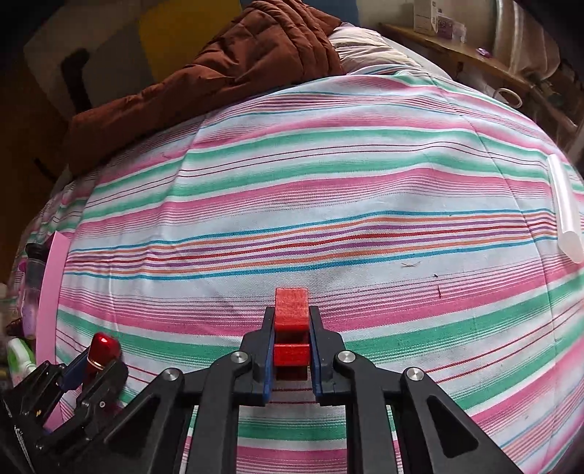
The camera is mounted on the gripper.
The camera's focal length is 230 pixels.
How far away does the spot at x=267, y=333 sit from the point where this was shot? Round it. Roughly 9 centimetres.
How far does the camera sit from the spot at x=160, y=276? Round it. It's 15 centimetres away.
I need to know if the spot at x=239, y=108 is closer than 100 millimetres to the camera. No
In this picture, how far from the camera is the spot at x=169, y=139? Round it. 24 centimetres, roughly.
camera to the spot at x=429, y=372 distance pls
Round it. About 9 centimetres from the camera.
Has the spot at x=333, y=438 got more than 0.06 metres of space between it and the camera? Yes
